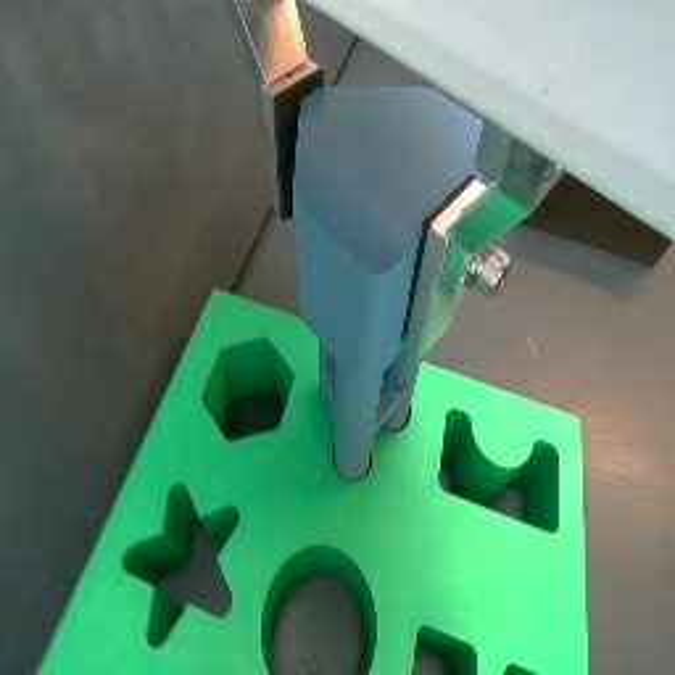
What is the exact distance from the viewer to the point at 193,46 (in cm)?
33.6

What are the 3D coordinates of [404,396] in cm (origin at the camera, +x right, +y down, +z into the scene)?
(3.8, 2.1, 20.8)

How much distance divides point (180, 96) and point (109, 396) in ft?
0.600

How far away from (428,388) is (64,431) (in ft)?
0.697

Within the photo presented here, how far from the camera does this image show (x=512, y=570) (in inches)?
7.81

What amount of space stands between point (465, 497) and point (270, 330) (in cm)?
14.4

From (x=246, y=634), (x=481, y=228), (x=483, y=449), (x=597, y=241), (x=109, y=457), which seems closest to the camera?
(x=481, y=228)

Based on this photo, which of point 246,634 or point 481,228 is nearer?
point 481,228

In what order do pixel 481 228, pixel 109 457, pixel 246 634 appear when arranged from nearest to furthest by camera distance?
pixel 481 228, pixel 246 634, pixel 109 457

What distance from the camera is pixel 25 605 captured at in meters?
0.215

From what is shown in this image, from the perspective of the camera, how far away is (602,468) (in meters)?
0.275

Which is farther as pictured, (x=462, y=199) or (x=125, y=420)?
(x=125, y=420)

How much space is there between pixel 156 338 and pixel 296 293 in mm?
109

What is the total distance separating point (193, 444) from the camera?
0.739 feet

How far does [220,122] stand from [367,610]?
0.980 ft

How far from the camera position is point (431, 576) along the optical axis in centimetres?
19.7

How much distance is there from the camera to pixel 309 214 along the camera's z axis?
0.460 ft

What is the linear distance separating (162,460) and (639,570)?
0.284m

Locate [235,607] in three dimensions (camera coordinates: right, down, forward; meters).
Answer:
(-0.043, 0.093, 0.191)

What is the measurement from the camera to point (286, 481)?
0.712 ft

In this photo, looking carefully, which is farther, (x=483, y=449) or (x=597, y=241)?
(x=597, y=241)

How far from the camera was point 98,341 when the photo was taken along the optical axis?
0.842 feet

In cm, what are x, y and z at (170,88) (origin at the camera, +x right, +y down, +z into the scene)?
(-12.2, -14.5, 31.5)
